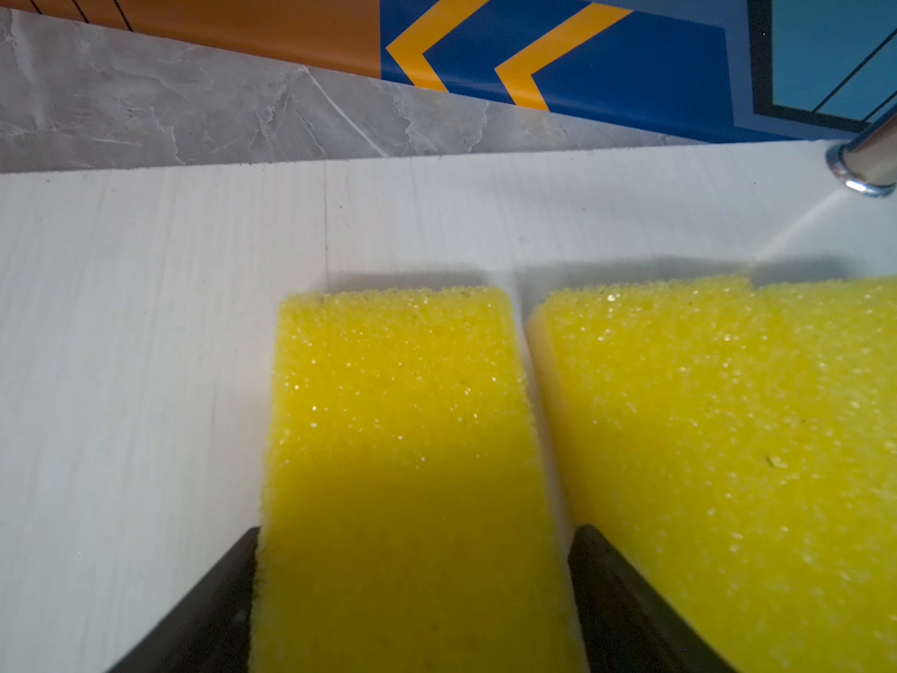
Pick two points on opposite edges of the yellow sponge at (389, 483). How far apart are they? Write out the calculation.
Physical span ~ 6.4 cm
Edges: (266, 484), (545, 482)
Span in the image = sqrt((545 - 266)**2 + (484 - 482)**2) = 279 px
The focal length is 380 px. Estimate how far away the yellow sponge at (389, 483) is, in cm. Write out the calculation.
Depth = focal length * physical span / span in the image = 380 * 6.4 / 279 = 8.7 cm
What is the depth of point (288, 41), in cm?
28.7
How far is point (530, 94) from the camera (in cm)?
29.7
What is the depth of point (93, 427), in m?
0.109
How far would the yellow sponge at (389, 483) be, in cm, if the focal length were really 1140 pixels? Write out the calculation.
Depth = focal length * physical span / span in the image = 1140 * 6.4 / 279 = 26.2 cm
